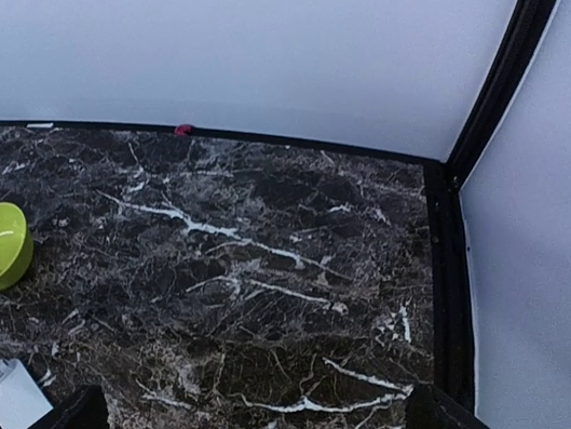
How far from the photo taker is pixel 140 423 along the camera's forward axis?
28.8cm

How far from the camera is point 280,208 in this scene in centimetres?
43.6

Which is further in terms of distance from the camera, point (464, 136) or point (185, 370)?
point (464, 136)

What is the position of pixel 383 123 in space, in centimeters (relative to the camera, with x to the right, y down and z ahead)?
(13.5, -12.3, 48.6)

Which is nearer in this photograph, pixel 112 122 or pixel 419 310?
pixel 419 310

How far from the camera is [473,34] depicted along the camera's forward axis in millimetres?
355

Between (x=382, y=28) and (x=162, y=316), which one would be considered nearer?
(x=162, y=316)

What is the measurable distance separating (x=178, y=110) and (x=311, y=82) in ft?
0.655

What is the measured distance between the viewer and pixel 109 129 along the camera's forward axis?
507 mm

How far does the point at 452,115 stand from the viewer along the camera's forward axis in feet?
1.486

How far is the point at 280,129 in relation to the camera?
519 mm

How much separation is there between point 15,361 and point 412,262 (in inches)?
17.78

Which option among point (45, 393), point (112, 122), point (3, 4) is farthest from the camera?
point (112, 122)

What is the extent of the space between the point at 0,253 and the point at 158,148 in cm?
25.6

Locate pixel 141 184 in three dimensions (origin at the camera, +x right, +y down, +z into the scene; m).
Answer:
(-0.182, -0.039, 0.447)

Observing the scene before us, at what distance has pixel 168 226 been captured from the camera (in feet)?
1.356

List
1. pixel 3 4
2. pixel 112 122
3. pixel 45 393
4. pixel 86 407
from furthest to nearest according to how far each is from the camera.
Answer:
pixel 112 122
pixel 3 4
pixel 45 393
pixel 86 407

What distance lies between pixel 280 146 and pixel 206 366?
11.69 inches

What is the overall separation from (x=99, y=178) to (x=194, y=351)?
0.884ft

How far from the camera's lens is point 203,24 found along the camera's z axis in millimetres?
397

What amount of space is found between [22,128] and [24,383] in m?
0.436

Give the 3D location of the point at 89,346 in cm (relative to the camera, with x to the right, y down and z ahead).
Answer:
(-19.9, 13.5, 32.5)

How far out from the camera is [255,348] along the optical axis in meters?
0.339
